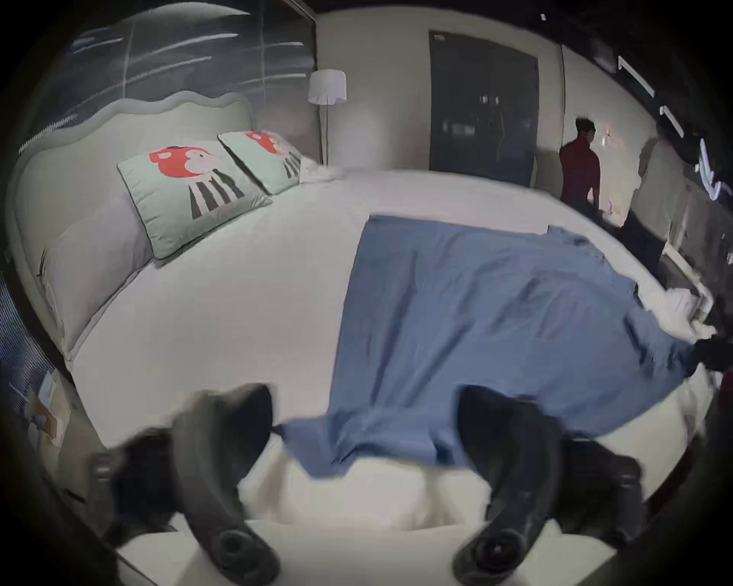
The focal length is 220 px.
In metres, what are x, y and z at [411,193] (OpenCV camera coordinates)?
(0.145, -0.327, 0.654)

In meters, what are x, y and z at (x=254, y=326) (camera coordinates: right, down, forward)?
(-0.125, 0.036, 0.221)

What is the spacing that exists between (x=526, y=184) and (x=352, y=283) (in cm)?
320.7

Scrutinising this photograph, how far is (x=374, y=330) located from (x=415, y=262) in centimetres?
13.7

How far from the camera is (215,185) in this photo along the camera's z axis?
17.47 inches

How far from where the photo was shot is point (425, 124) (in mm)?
2004

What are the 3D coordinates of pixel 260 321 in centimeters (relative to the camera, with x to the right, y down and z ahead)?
(-12.0, 3.1, 22.7)

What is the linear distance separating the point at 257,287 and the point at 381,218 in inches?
11.45

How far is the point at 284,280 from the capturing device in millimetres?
286

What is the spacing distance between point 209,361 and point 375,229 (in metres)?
0.343

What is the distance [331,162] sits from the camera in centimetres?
239.7

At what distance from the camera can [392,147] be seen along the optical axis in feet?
7.319

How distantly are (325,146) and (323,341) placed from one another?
2.858m

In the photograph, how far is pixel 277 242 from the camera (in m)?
0.384

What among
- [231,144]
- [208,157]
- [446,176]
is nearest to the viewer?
[208,157]

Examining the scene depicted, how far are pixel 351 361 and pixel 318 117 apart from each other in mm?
2941

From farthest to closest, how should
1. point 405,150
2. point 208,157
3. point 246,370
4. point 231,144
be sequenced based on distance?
point 405,150 → point 231,144 → point 208,157 → point 246,370

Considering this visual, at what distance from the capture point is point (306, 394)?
162mm

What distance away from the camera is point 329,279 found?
0.937 ft

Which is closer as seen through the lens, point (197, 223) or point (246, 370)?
point (246, 370)

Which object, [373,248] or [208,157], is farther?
[208,157]

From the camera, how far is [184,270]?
32.6cm

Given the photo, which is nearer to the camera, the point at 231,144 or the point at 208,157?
the point at 208,157
